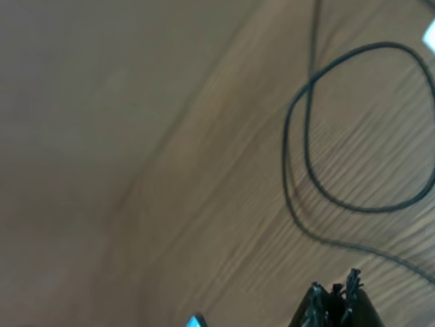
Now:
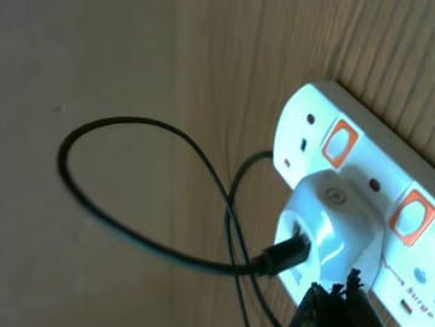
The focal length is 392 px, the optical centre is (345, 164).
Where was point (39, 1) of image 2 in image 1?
out of view
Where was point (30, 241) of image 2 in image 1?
[71, 68]
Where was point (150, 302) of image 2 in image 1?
[111, 196]
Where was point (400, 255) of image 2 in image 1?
out of view
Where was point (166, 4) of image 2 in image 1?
out of view
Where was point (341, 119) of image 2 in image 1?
out of view
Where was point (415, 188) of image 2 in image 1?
out of view
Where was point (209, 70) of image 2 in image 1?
out of view
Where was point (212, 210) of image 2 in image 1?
[273, 99]
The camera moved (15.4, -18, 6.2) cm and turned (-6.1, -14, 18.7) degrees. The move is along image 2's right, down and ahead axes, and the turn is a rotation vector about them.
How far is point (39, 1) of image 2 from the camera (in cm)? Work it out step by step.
In image 1: out of view, so can't triangulate
Depth by eye: about 34.1 cm
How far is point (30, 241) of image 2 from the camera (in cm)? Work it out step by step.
In image 1: (71, 68)
Lens distortion: small
Without the rotation = (71, 68) rotated by (6.1, 14, -18.7) degrees = (170, 108)
Parallax in x = 170 - 30 = 140 px
Pixels from centre = 170 - 345 = -175 px
Depth = (focal length * move right - pixels from centre * move ahead) / parallax = (392 * 15.4 - (-175) * 6.2) / 140 = (6036.8 - (-1085)) / 140 = 7121.8 / 140 = 50.9 cm
